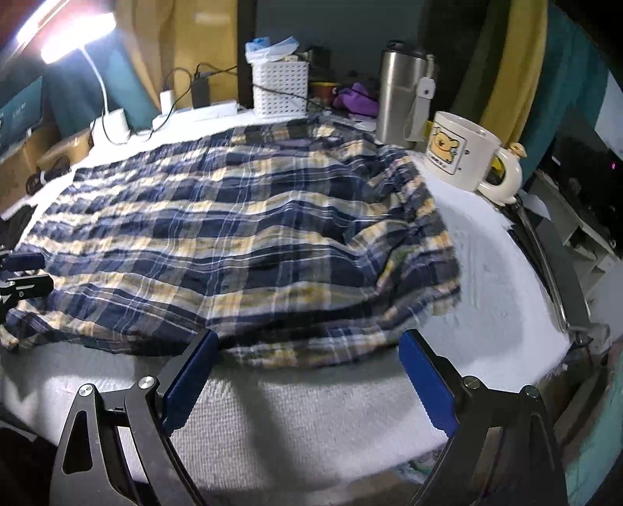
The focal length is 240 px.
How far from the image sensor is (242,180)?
7.53 inches

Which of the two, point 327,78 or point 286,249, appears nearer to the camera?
point 286,249

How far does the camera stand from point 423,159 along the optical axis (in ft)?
0.97

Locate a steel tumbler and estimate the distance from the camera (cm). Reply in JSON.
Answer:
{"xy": [400, 93], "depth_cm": 25.1}

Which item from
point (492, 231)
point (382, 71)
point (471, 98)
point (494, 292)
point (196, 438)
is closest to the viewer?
point (196, 438)

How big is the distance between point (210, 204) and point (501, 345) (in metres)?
0.25

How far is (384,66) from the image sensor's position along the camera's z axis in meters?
0.24

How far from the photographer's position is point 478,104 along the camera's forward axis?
1.337ft

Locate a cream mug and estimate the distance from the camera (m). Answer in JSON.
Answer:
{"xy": [461, 153], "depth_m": 0.224}

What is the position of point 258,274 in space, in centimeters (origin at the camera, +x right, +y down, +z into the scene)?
(-2.9, 0.5, 13.4)

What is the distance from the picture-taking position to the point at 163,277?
13.6cm

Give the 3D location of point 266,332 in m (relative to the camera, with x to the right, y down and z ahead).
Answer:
(-0.022, 0.034, 0.117)

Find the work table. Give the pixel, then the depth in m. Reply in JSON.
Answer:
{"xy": [505, 296], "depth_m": 0.152}

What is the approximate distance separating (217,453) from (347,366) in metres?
0.09

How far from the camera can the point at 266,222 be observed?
6.23 inches

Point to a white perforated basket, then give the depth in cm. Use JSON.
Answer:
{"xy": [280, 86], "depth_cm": 34.1}

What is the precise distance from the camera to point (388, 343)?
0.385 ft

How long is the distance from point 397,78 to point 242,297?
1.098ft

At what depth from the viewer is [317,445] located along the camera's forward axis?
0.09m

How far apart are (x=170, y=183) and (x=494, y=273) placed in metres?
0.32

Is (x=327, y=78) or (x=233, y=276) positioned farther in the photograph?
(x=327, y=78)
